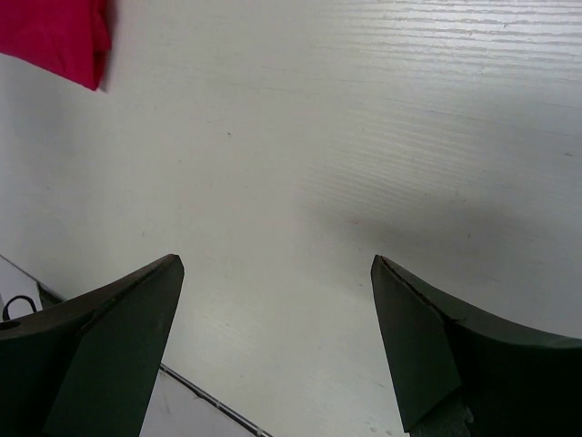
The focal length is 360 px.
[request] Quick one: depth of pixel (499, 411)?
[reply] 6.3 centimeters
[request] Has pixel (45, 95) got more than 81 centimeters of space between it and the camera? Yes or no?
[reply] no
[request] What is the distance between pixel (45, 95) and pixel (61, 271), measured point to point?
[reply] 28.6 centimeters
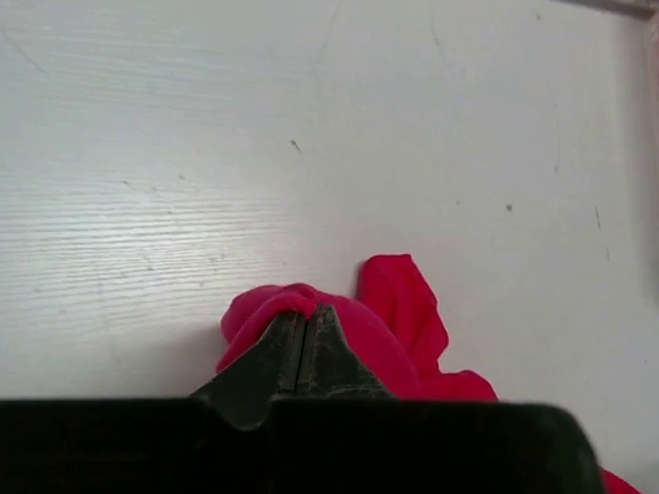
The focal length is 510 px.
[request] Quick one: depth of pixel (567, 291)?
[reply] 47.5 centimeters
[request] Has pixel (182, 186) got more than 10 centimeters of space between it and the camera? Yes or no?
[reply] yes
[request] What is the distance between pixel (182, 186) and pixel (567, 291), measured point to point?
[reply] 35.7 centimeters
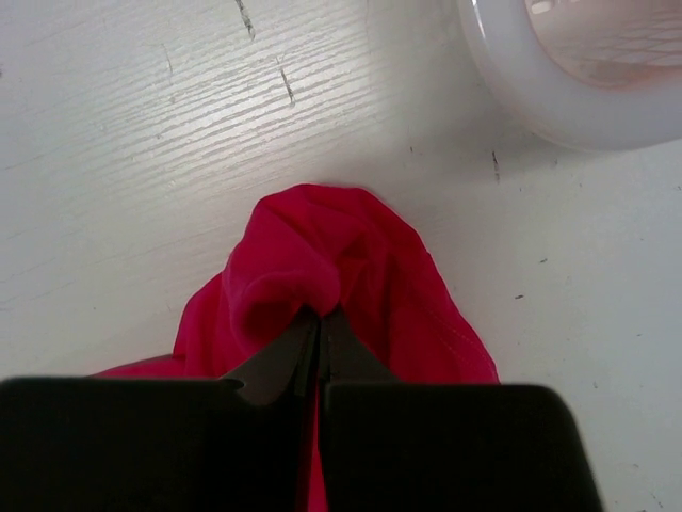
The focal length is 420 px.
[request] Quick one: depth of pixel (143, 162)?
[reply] 19.2 centimeters
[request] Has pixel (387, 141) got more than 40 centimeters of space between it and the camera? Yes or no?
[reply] no
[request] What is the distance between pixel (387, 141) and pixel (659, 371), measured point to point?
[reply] 20.2 centimeters
